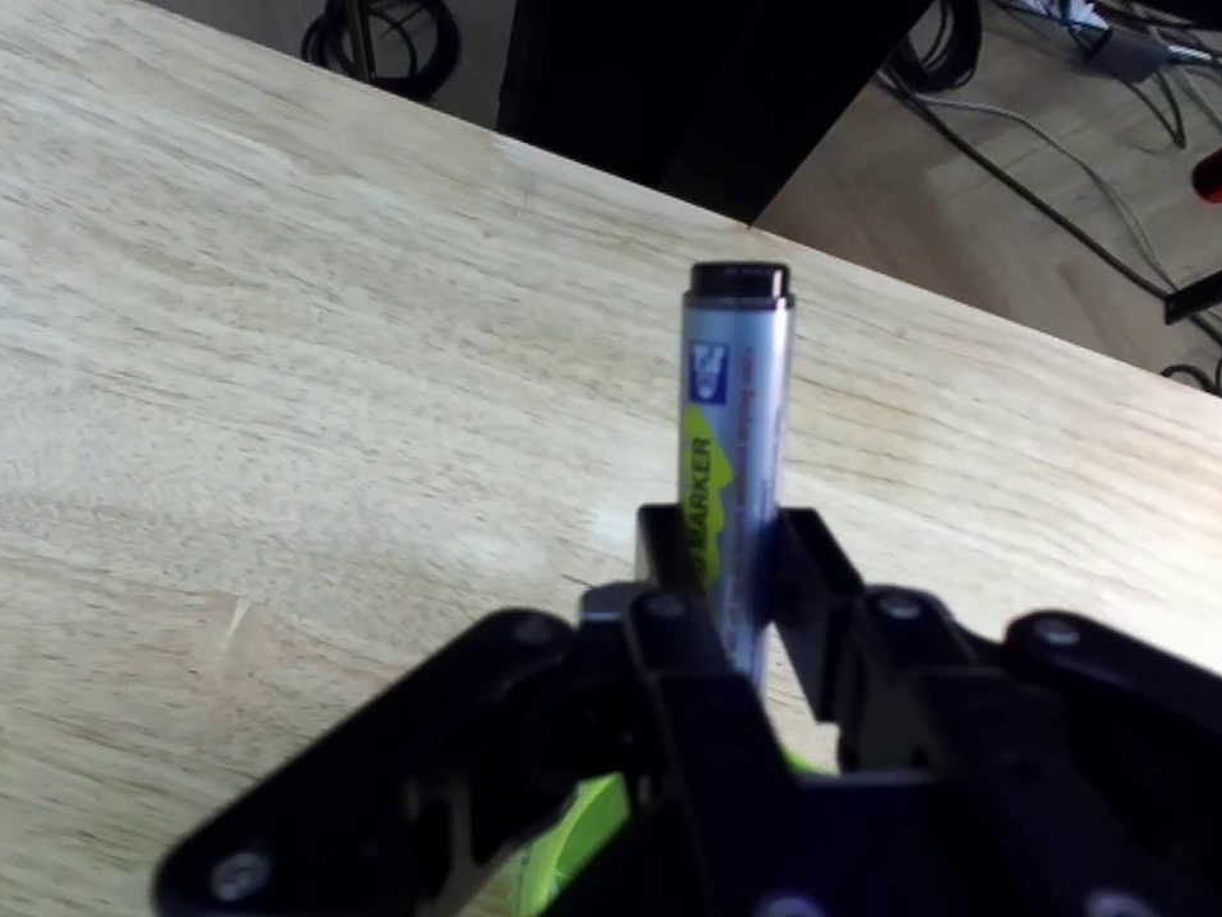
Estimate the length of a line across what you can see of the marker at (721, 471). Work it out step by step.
Actual size ≈ 1.7 cm
Edges: (678, 468), (779, 476)
Apparent size = √((779 - 678)² + (476 - 468)²) = 101 px
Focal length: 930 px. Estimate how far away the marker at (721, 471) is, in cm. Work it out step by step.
Depth = focal length · actual size / apparent size = 930 · 1.7 / 101 = 15.7 cm
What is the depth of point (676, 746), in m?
0.092
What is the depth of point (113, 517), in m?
0.303
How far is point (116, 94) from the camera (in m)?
0.329
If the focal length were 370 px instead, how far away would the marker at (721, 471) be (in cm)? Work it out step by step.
Depth = focal length · actual size / apparent size = 370 · 1.7 / 101 = 6.2 cm
